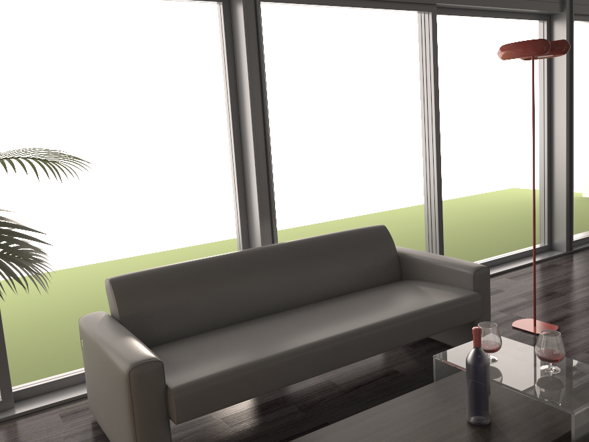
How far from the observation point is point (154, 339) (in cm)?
295

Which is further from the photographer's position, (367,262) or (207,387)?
(367,262)

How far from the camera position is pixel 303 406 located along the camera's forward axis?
300cm

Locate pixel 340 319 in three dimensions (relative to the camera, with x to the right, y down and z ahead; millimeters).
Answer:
(230, 493, 2972)

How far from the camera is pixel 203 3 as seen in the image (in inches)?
143

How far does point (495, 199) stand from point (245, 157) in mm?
6350

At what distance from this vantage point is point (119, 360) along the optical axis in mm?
2390

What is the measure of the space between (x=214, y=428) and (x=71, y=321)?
2242 mm

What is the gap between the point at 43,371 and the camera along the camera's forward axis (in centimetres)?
369

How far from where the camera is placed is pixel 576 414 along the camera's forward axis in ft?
6.82

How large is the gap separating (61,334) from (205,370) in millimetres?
2278

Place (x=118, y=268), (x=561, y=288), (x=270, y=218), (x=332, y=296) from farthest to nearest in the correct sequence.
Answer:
(x=118, y=268) → (x=561, y=288) → (x=270, y=218) → (x=332, y=296)

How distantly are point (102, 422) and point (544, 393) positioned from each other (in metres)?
1.92

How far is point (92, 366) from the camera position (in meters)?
2.77

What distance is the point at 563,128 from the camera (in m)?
5.40

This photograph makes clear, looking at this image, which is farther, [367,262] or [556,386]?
[367,262]

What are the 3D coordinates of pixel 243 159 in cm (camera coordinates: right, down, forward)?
(-33, -40, 382)

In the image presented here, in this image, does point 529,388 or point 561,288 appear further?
point 561,288

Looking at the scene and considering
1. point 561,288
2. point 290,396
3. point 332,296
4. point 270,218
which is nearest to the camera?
point 290,396

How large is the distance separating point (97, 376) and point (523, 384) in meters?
1.82

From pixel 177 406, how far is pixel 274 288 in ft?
3.55

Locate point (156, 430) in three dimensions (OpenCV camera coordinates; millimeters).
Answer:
(-542, 825, 2369)

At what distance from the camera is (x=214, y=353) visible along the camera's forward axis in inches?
105
